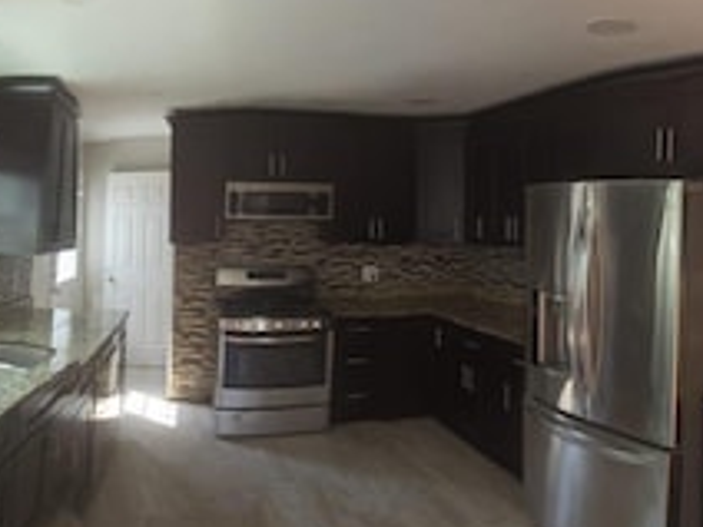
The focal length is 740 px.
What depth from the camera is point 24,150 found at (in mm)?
3978

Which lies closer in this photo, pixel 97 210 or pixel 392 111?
pixel 392 111

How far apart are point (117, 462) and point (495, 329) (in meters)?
2.32

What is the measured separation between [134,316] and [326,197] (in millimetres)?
2655

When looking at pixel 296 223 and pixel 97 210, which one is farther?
pixel 97 210

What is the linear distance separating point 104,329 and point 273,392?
3.99 feet

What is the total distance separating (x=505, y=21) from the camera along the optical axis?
283 cm

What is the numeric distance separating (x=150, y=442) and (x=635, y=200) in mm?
3213

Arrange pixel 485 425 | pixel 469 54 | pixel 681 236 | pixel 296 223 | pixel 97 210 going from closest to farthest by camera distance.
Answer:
pixel 681 236 → pixel 469 54 → pixel 485 425 → pixel 296 223 → pixel 97 210

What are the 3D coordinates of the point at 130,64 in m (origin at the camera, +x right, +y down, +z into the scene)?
(-1.05, -0.93, 3.55)

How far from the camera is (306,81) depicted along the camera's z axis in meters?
4.03

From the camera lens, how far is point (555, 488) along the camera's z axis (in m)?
3.23

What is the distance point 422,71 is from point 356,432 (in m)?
2.41

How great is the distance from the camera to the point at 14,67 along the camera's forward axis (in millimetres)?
3654

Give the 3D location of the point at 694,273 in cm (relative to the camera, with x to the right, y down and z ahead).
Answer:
(129, 4, 279)

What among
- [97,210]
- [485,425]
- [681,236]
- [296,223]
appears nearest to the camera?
[681,236]

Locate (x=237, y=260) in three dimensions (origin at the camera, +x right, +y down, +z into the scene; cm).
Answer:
(-82, -1, 530)

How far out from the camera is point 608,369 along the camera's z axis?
298 cm

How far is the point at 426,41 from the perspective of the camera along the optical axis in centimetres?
311

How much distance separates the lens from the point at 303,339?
4.79 m

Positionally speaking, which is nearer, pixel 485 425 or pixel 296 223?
pixel 485 425

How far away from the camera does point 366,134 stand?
521 centimetres

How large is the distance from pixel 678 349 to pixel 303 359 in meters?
2.59
